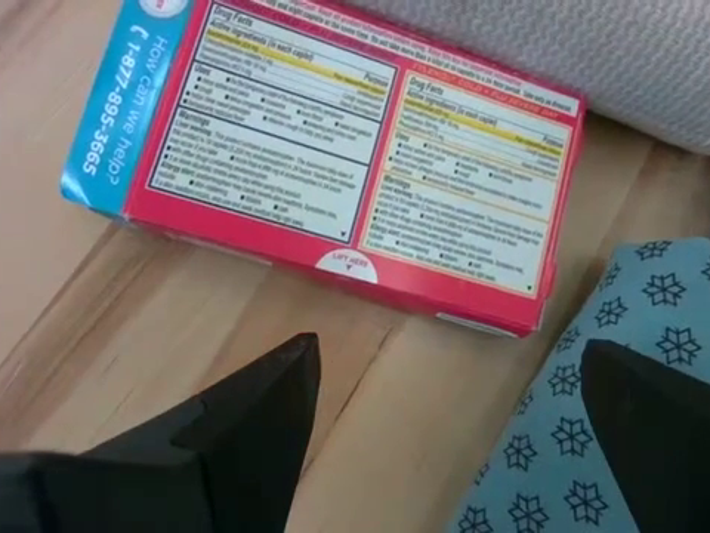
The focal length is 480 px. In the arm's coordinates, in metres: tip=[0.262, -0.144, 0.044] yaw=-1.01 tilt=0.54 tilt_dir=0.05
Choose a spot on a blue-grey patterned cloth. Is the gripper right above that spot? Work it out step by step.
Blue-grey patterned cloth: pixel (703, 314)
Going straight down, the gripper lands at: (401, 347)
Offset right in the picture ≈ 0.067 m
Offset up in the picture ≈ 0.010 m
Picture right, in the arm's axes = (cos(yaw), sin(yaw)) = (cos(-1.01), sin(-1.01)) = (0.532, -0.847)
Picture up, in the arm's axes = (-sin(yaw), cos(yaw)) = (0.847, 0.532)
Move = offset right × picture right + offset up × picture up = 0.067 × (0.532, -0.847) + 0.010 × (0.847, 0.532) = (0.044, -0.051) m
Target = tip + move = (0.262, -0.144) + (0.044, -0.051) = (0.306, -0.195) m
Distance to move = √(0.044² + (-0.051)²) = 0.067 m
Lined up (within 0.02 m)? 0.067 ≥ 0.02, so no
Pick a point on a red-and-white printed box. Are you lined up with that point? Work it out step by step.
Red-and-white printed box: pixel (337, 148)
Going straight down, the gripper lands at: (401, 347)
Offset right in the picture ≈ -0.024 m
Offset up in the picture ≈ 0.055 m
Picture right, in the arm's axes = (cos(yaw), sin(yaw)) = (cos(-1.01), sin(-1.01)) = (0.532, -0.847)
Picture up, in the arm's axes = (-sin(yaw), cos(yaw)) = (0.847, 0.532)
Move = offset right × picture right + offset up × picture up = -0.024 × (0.532, -0.847) + 0.055 × (0.847, 0.532) = (0.034, 0.050) m
Target = tip + move = (0.262, -0.144) + (0.034, 0.050) = (0.296, -0.094) m
Distance to move = √(0.034² + 0.050²) = 0.060 m
Lined up (within 0.02 m)? 0.060 ≥ 0.02, so no
